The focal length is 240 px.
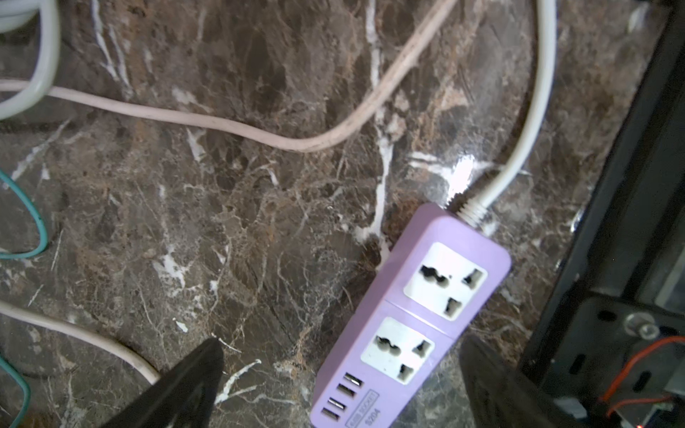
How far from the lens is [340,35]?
0.138m

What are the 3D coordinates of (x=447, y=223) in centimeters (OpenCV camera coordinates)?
(5.4, 0.6, 12.4)

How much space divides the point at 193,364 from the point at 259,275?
0.098m

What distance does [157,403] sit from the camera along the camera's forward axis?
0.210ft

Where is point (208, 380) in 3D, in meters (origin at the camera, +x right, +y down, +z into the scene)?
(-0.048, 0.056, 0.085)

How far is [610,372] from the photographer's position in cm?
14.8

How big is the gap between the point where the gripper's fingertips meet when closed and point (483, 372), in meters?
0.050

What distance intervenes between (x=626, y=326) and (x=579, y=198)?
0.250 ft

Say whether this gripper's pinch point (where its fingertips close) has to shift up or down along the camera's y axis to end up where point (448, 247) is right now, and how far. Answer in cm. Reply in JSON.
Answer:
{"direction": "up", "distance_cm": 3.2}

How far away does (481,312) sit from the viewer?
0.165 m

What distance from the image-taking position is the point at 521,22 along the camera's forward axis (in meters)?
0.128

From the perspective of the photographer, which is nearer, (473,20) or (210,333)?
(473,20)

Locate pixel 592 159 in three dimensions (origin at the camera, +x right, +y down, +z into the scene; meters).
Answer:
(0.144, -0.028, 0.138)

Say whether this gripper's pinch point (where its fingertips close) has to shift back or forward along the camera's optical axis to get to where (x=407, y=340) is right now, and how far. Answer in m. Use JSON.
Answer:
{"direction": "forward", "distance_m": 0.047}

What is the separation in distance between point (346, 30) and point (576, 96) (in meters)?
0.132

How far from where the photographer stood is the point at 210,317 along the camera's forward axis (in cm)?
18.8

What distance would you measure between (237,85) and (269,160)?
0.047 m

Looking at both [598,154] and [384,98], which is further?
[598,154]

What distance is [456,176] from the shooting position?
0.484 feet

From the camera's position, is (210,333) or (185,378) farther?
(210,333)

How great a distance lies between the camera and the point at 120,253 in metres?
0.184

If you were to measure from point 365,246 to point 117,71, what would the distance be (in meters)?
0.194

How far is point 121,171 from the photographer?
0.557ft

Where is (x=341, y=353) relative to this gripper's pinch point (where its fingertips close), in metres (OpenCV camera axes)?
(0.000, 0.037, 0.063)

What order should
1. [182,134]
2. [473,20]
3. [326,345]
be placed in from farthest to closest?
[326,345]
[182,134]
[473,20]

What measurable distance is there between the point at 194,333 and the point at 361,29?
23.6cm

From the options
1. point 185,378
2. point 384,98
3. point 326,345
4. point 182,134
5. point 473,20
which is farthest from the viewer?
point 326,345
